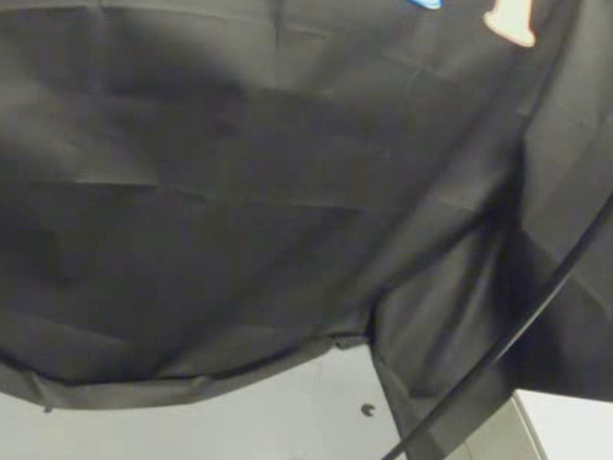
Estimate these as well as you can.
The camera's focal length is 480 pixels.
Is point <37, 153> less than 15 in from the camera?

no

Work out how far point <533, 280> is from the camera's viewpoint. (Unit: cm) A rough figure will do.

110

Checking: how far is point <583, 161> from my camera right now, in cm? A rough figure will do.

99

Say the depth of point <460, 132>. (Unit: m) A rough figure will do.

1.05

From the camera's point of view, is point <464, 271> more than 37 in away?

yes

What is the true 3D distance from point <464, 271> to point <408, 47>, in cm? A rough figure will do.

71

